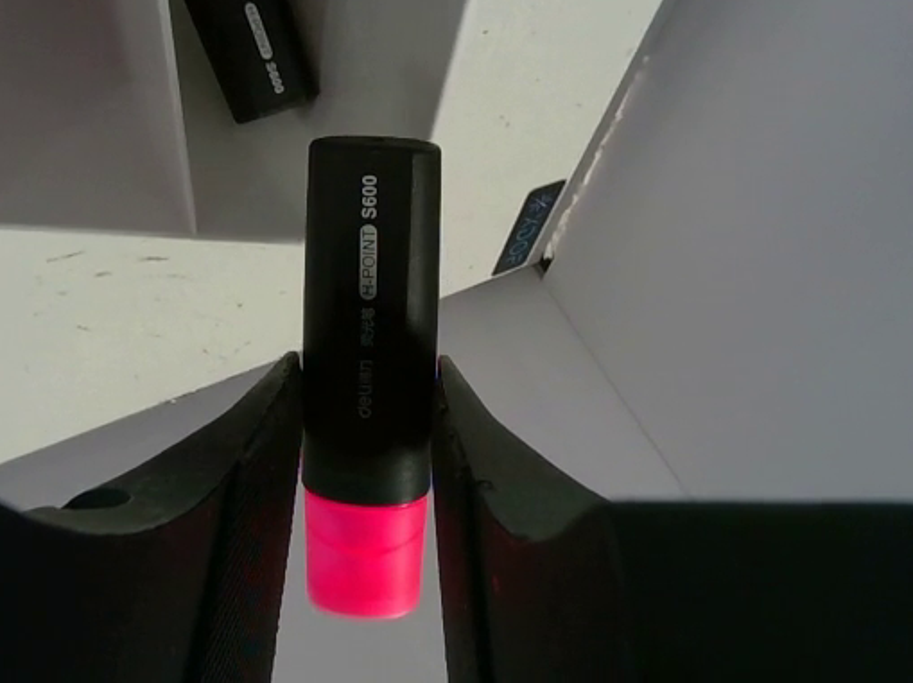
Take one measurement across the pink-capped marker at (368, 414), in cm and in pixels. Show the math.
Real size ≈ 8.8 cm
Endpoints: (364, 617), (374, 139)
Apparent size = √((374 - 364)² + (617 - 139)²) = 478 px
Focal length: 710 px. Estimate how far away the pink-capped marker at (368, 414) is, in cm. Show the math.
Distance = focal length · real size / apparent size = 710 · 8.8 / 478 = 13.1 cm
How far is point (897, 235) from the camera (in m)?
0.35
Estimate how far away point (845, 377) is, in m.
0.40
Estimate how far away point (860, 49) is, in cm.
33.5
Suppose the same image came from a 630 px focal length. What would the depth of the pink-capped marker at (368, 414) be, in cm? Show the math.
Distance = focal length · real size / apparent size = 630 · 8.8 / 478 = 11.6 cm
